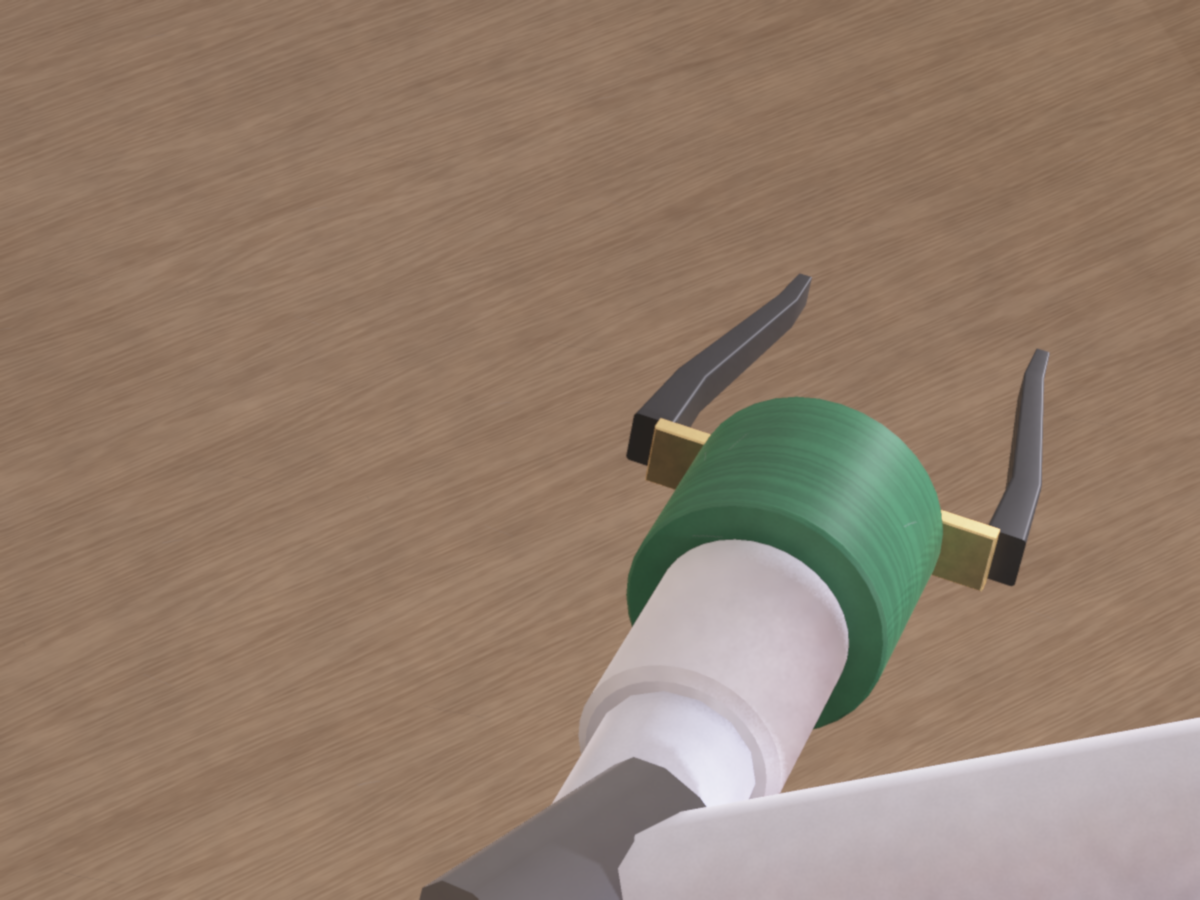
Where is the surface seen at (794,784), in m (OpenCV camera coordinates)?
(0.142, 0.244, 2.592)

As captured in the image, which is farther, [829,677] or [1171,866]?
[829,677]

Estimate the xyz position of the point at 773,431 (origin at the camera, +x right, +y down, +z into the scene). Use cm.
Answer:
(4.9, -0.5, 101.0)

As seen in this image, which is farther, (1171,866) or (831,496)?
(831,496)

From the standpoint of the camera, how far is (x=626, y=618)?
8.912 ft

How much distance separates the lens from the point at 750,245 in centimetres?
305.2

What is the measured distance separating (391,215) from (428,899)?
2.23 metres

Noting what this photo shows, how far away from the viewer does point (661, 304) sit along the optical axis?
299.3cm

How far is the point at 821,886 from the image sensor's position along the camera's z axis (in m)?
0.84

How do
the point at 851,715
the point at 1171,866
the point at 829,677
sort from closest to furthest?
1. the point at 1171,866
2. the point at 829,677
3. the point at 851,715

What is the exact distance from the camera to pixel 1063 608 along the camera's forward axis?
8.956ft

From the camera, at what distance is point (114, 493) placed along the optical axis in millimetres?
2813

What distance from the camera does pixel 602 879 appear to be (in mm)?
856

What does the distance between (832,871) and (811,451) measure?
19.0 centimetres

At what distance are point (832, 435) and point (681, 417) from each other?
0.07m

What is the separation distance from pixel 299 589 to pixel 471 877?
1.89 metres

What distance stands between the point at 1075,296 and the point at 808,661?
208.9 cm

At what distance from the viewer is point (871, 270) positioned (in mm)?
3029

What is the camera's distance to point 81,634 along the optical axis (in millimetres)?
2697

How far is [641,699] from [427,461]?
1924 millimetres

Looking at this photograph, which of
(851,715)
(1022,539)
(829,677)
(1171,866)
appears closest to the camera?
(1171,866)

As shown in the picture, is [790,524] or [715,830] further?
[790,524]

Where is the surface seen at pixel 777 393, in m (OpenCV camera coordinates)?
(0.146, -0.046, 2.910)
